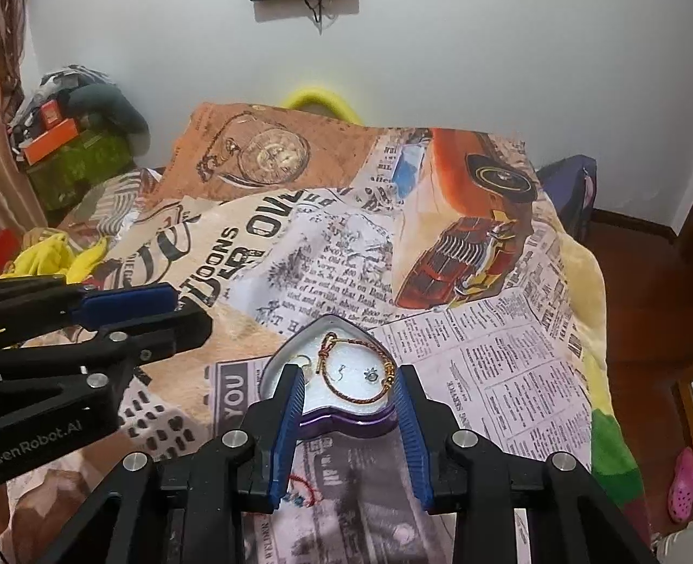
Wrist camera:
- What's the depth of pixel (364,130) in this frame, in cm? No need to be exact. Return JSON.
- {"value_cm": 79}
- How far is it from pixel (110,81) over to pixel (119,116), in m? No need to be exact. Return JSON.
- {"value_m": 0.27}
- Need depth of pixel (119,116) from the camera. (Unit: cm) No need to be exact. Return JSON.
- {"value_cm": 120}
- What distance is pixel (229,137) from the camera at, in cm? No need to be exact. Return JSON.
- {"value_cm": 57}
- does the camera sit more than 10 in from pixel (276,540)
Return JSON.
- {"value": false}
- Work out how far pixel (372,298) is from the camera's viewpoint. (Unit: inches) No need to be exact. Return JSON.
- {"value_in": 13}
